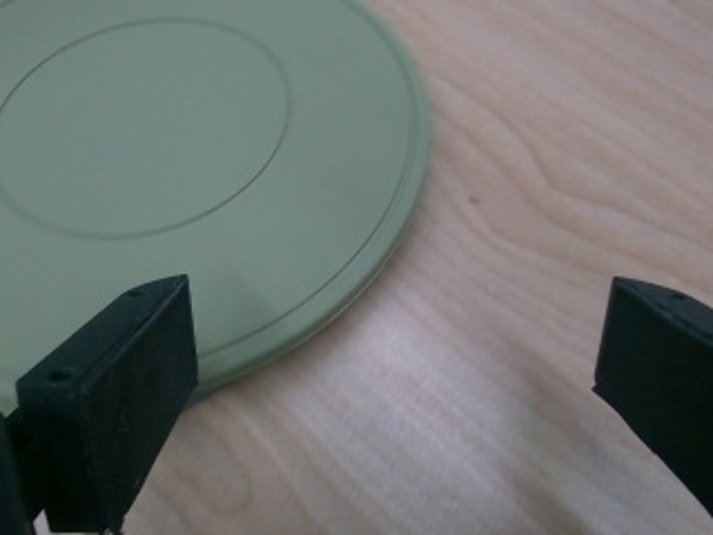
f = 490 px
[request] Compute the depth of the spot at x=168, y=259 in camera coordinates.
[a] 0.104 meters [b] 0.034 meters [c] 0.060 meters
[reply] [a] 0.104 meters
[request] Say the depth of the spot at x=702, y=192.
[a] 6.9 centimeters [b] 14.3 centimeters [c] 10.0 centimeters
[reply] [b] 14.3 centimeters
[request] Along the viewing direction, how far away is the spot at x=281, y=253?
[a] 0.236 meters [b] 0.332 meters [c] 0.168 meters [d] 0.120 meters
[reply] [d] 0.120 meters
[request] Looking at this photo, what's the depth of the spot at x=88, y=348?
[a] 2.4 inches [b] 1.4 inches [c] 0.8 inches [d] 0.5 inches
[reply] [a] 2.4 inches
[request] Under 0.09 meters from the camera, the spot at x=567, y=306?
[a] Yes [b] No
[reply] [b] No
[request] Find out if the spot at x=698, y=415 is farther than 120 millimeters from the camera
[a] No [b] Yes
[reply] [a] No
